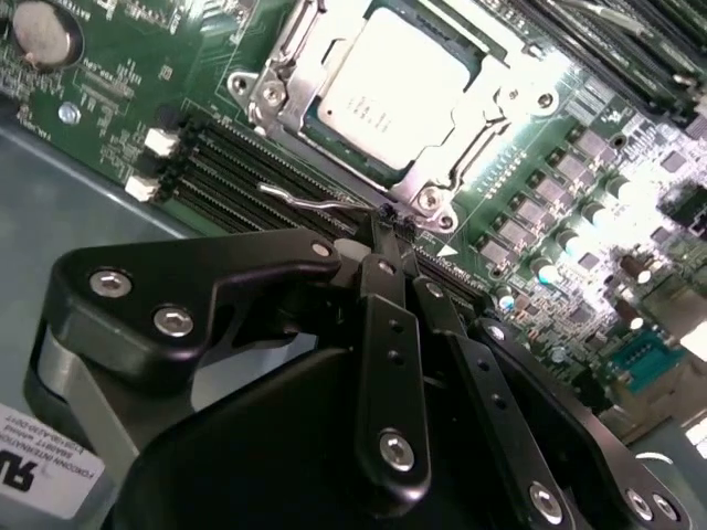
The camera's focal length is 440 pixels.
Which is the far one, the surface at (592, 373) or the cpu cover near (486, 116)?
The surface at (592, 373).
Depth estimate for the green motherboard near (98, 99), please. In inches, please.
~6.5 in.
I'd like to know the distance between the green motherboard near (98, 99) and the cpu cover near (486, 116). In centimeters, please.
~14.6 cm.
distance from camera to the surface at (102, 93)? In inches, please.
~6.5 in.
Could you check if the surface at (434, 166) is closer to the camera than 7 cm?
No.
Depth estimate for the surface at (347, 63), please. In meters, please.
~0.146 m.
